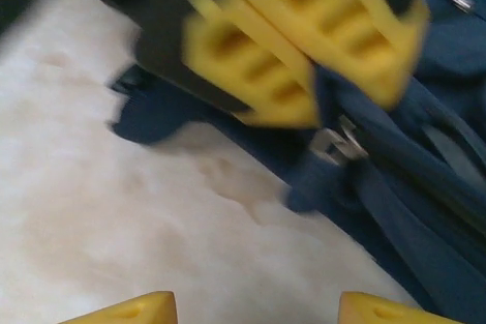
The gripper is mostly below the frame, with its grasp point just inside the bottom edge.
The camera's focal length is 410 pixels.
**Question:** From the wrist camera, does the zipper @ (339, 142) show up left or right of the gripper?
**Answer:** right

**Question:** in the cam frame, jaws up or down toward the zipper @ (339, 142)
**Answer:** up

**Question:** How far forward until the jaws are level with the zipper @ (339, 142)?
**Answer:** 3.3 cm

